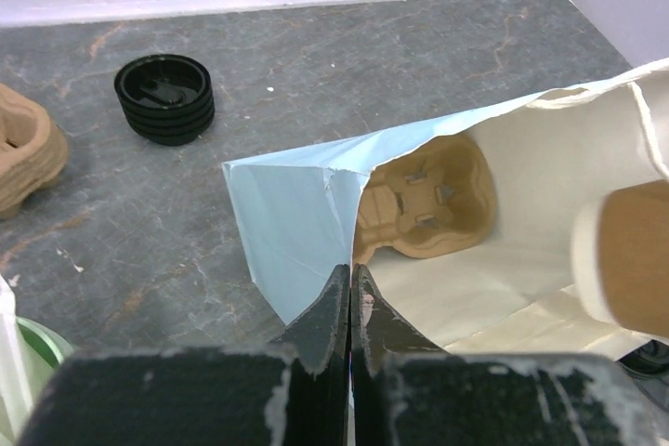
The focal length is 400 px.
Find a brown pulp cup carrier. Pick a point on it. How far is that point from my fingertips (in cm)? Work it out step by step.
Where the fingertips would meet: pixel (351, 274), depth: about 14.9 cm
Brown pulp cup carrier: pixel (1, 185), depth: about 30.6 cm
Forward = object depth - fingertip depth = 30.6 - 14.9 = 15.7 cm
Right of the fingertips: about -27.1 cm
Down from the fingertips: about -4.9 cm
Total distance = sqrt(forward^2 + right^2 + down^2) = sqrt(15.7^2 + (-27.1)^2 + (-4.9)^2) = 31.7 cm
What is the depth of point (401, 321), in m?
0.092
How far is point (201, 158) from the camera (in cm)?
43.1
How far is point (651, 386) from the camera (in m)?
0.410
